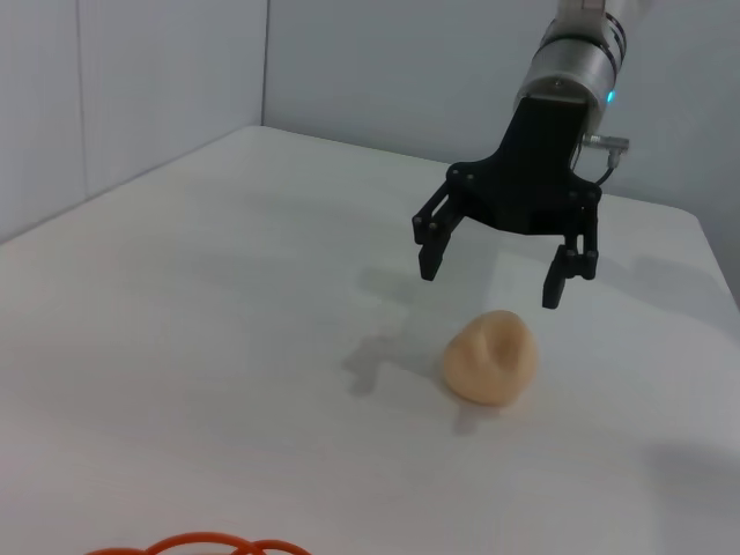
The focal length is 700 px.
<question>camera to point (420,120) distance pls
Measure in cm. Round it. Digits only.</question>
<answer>92</answer>
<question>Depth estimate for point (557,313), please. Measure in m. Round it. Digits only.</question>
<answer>0.58</answer>
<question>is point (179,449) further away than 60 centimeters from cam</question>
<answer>No.</answer>
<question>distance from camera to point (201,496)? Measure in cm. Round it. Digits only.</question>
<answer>35</answer>
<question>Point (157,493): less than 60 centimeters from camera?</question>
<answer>Yes.</answer>
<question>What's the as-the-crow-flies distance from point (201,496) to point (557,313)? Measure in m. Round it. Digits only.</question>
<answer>0.34</answer>
